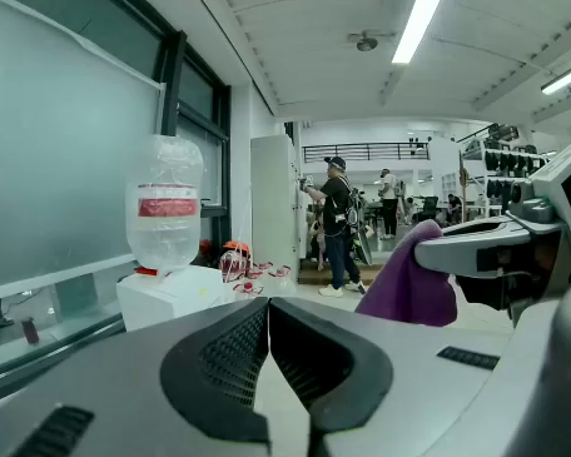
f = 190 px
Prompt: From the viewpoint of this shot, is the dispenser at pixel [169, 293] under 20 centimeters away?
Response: No.

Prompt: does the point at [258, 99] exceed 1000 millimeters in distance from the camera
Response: Yes.

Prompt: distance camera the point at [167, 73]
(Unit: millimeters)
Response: 959 millimeters.

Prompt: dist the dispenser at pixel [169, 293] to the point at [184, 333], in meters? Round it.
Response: 0.54 meters.

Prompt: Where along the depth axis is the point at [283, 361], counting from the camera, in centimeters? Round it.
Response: 9 centimeters.

